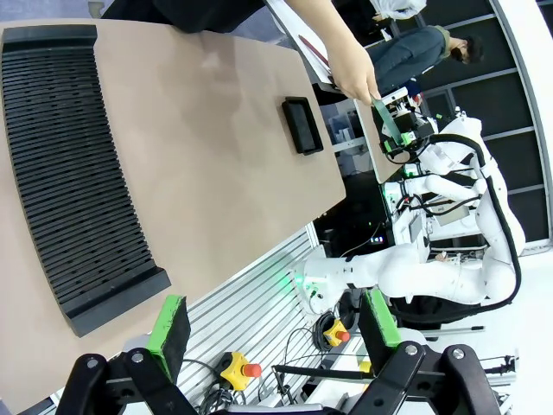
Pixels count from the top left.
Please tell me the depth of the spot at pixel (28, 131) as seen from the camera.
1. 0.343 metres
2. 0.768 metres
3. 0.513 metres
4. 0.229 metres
1. 0.343 metres
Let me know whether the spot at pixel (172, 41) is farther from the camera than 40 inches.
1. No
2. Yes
1. No
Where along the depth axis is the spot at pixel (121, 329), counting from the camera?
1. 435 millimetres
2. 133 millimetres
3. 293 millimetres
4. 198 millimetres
1. 435 millimetres
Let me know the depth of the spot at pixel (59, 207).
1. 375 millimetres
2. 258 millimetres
1. 375 millimetres
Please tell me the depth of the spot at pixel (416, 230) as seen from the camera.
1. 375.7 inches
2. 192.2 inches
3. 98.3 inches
3. 98.3 inches
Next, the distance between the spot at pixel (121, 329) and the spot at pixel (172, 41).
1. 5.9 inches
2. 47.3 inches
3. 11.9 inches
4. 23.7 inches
4. 23.7 inches
